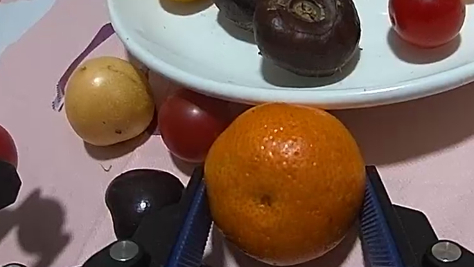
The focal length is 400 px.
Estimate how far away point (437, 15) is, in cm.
13.8
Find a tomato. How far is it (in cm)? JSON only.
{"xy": [425, 4], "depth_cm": 13.9}
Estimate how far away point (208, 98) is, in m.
0.142
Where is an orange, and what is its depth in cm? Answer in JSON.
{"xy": [286, 175], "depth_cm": 9.9}
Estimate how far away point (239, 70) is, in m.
0.168
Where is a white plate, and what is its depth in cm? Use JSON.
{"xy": [182, 42], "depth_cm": 18.3}
